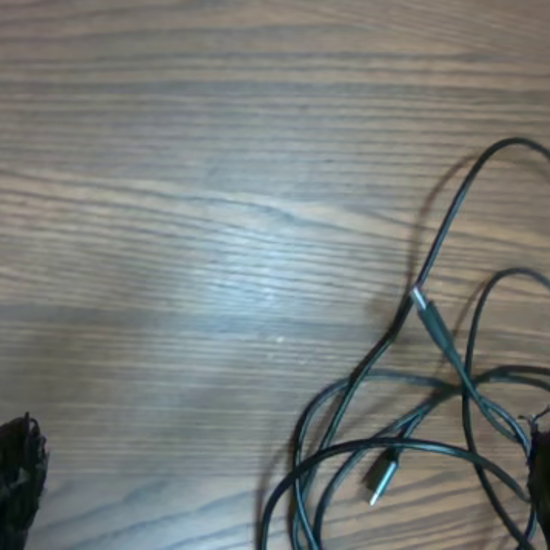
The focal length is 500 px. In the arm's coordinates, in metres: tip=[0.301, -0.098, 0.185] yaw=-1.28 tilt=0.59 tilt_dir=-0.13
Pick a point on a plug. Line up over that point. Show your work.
Plug: pixel (381, 472)
Where the gripper would land: (202, 360)
Offset right in the image ~ 0.109 m
Offset up in the image ~ -0.069 m
Image right, in the arm's axes = (cos(yaw), sin(yaw)) = (cos(-1.28), sin(-1.28)) = (0.287, -0.958)
Image up, in the arm's axes = (-sin(yaw), cos(yaw)) = (0.958, 0.287)
Move = offset right * image right + offset up * image up = 0.109 * (0.287, -0.958) + (-0.069) * (0.958, 0.287) = (-0.035, -0.124) m
Goal = tip + move = (0.301, -0.098) + (-0.035, -0.124) = (0.266, -0.222) m
Distance to move = sqrt((-0.035)**2 + (-0.124)**2) = 0.129 m
Lined up already (within 0.02 m)? 0.129 >= 0.02, so no
